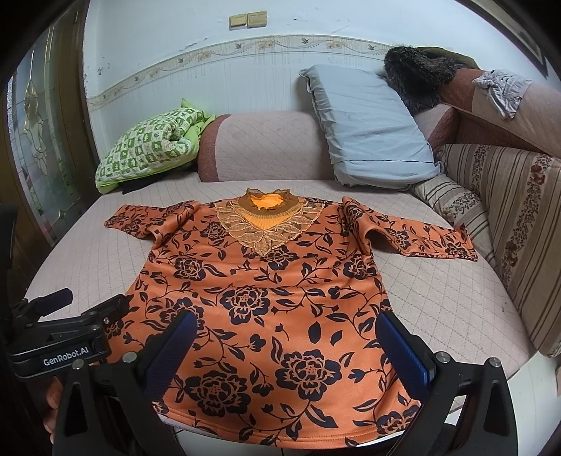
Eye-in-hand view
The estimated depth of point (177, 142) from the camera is six hundred twenty-five millimetres.
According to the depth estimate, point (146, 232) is four hundred fifty-six millimetres from the camera.
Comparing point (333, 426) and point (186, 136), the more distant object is point (186, 136).
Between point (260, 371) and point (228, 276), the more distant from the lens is point (228, 276).
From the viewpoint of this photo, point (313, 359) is two hundred fifty-one millimetres away.
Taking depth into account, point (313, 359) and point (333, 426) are ninety-seven millimetres apart.
